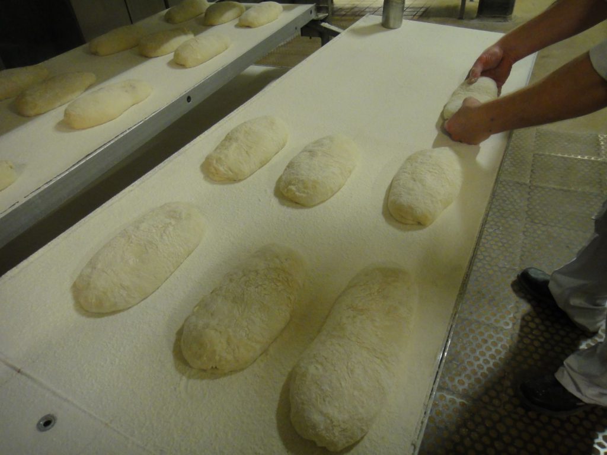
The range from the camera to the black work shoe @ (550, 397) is 1.28 meters.
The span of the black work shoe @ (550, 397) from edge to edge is 0.11 meters.
